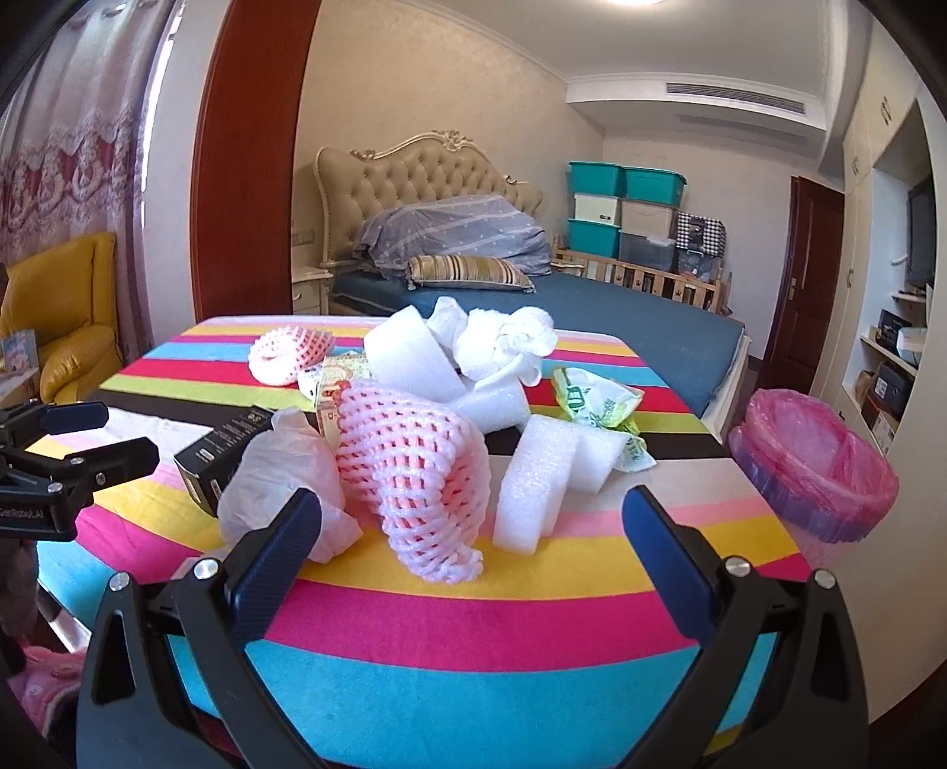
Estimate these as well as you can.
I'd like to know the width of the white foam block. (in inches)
1.4
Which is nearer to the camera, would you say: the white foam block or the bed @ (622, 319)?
white foam block
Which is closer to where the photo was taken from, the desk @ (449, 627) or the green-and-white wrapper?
desk
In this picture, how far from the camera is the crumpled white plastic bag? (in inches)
6.3
